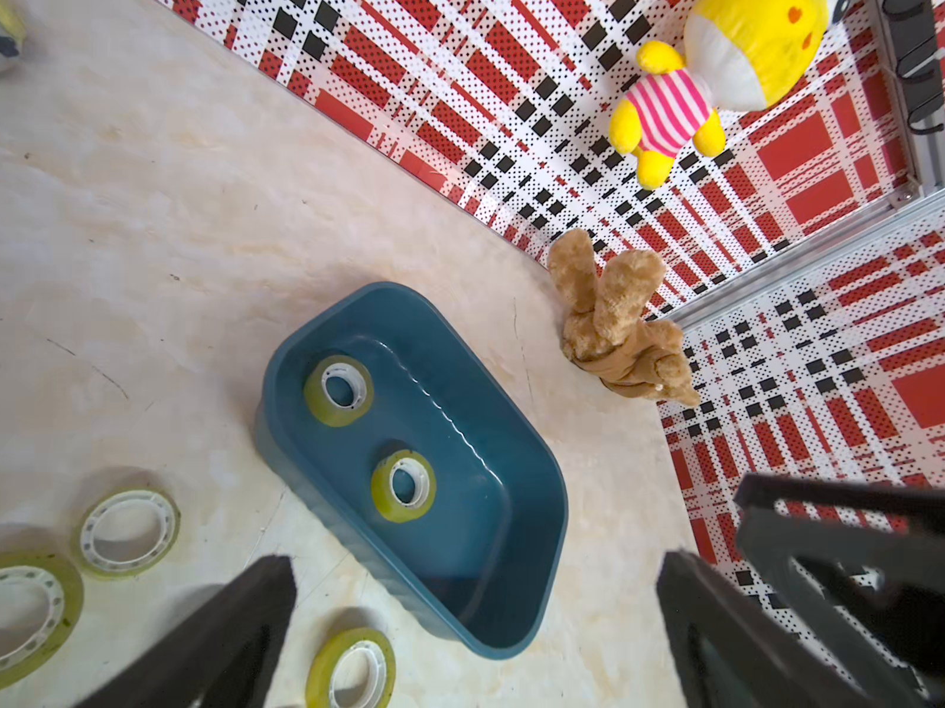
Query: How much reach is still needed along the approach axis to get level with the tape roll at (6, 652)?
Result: 32 mm
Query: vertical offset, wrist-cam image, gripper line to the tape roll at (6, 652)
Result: 92 mm down
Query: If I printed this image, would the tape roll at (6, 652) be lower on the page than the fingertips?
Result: Yes
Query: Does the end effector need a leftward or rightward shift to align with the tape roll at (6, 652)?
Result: Left
